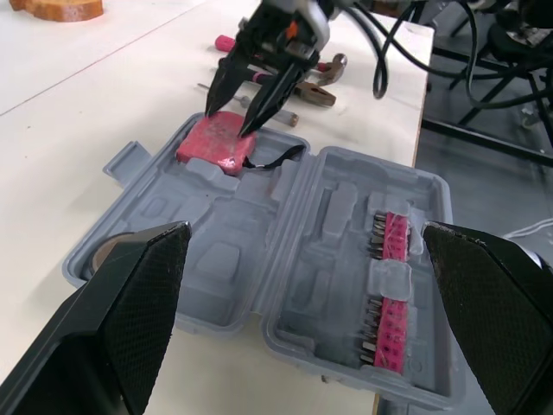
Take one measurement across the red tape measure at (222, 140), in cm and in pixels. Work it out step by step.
Physical size ~ 5.9 cm
Endpoints: (190, 132), (252, 148)
Size in pixels = sqrt((252 - 190)**2 + (148 - 132)**2) = 64 px
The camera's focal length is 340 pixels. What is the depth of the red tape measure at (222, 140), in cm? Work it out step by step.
Distance = focal length * physical size / size in pixels = 340 * 5.9 / 64 = 31.3 cm
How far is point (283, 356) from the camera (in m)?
0.18
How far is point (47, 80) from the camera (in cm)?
38.6
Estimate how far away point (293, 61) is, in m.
0.28
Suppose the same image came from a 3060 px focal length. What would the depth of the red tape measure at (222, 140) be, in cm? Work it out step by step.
Distance = focal length * physical size / size in pixels = 3060 * 5.9 / 64 = 282.1 cm
